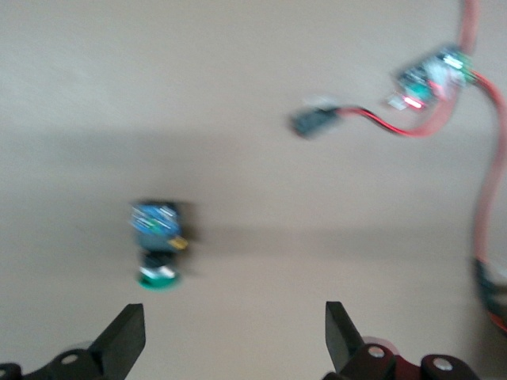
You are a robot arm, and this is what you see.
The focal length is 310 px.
Does pointing the jaws straight at the black connector @ x=310, y=122 require an upward or a downward shift in the gripper camera image?
Answer:
up
The black connector @ x=310, y=122 is how far from the camera?
Answer:
10.1 inches
Tell me the sideways distance I'd have to cover to line up with the black connector @ x=310, y=122.
Answer:
2.2 inches right
